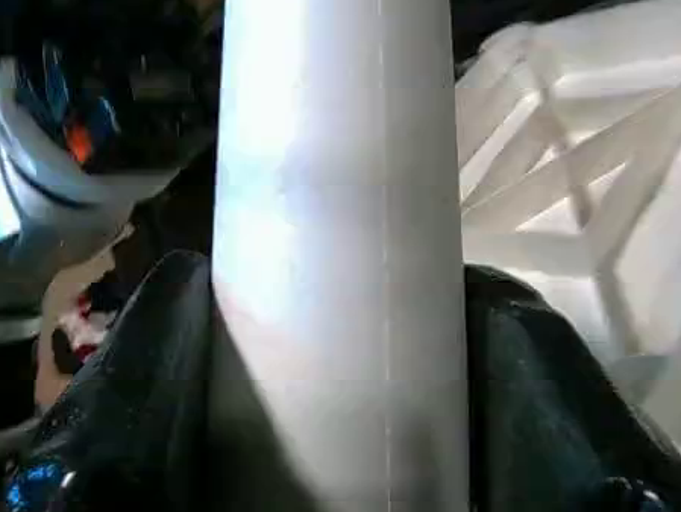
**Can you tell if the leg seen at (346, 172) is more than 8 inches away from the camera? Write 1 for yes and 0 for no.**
0

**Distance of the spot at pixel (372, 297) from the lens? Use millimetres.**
About 84 millimetres.

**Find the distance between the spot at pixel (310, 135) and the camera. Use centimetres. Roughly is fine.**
About 9 centimetres.

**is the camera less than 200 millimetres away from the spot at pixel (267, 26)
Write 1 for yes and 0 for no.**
1

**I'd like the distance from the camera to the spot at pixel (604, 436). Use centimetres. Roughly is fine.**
About 7 centimetres.

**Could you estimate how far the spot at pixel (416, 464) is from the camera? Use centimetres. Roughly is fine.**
About 8 centimetres.

